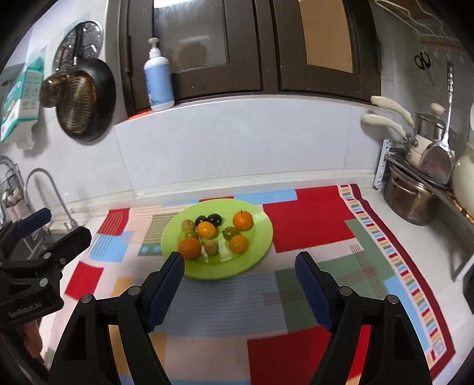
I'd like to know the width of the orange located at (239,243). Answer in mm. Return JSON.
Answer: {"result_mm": 32}
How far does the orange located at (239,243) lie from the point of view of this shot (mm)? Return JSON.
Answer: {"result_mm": 300}
